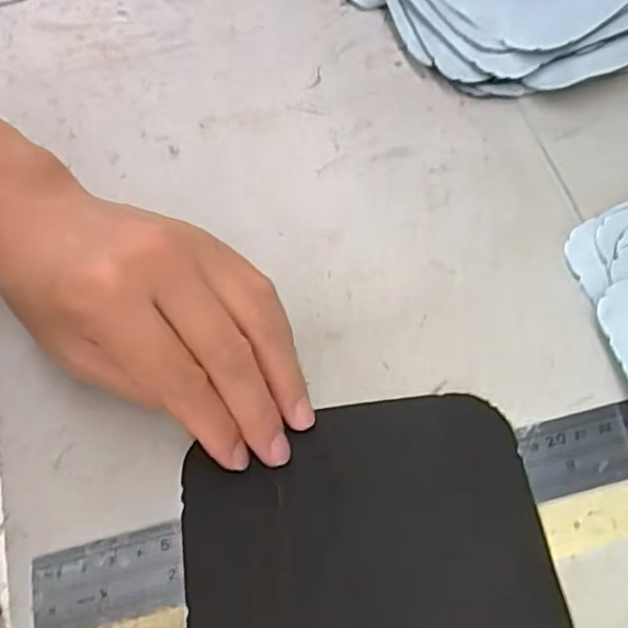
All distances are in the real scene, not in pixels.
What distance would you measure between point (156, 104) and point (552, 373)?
242 mm

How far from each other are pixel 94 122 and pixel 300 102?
10.9 centimetres

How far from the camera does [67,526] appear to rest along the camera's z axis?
0.250 metres

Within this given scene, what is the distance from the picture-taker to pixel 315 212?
313mm

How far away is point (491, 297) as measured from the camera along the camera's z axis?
28.6 cm

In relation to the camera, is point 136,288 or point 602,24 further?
point 602,24

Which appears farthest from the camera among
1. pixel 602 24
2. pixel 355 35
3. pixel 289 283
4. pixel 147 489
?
pixel 355 35

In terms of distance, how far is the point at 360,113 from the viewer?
0.337 m

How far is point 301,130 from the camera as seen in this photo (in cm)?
33.7

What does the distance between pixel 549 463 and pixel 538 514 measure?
2.0 cm

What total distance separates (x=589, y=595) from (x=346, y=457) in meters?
0.098

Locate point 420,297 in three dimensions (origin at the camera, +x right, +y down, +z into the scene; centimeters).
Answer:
(4.6, -0.7, 28.6)

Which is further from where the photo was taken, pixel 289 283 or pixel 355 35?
pixel 355 35

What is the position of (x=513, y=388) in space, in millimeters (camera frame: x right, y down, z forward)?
(81, 30, 265)

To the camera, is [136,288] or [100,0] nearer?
[136,288]

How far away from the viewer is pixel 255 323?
0.240m

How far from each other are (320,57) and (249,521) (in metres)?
0.245

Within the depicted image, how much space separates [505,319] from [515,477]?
0.068 metres

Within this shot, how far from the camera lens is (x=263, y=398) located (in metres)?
0.244

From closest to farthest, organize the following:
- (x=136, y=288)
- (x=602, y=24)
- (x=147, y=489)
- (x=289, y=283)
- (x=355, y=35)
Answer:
(x=136, y=288)
(x=147, y=489)
(x=289, y=283)
(x=602, y=24)
(x=355, y=35)

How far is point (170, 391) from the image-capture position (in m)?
0.230

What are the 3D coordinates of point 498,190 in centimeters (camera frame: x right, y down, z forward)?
(8.7, -5.9, 31.0)

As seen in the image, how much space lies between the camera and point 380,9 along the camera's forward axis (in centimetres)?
37.5
